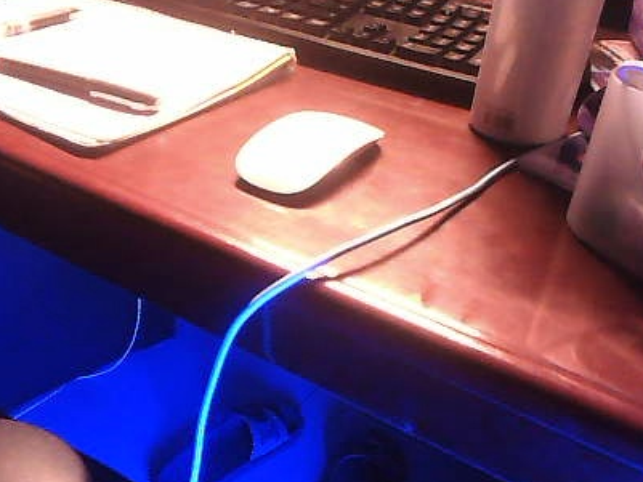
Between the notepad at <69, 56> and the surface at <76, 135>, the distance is 13.9 cm.
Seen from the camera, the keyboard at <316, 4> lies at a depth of 65.2 cm.
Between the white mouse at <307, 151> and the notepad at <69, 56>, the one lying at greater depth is the notepad.
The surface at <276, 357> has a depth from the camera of 37.6 cm.
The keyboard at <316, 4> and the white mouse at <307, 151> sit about 25.8 cm from each other.
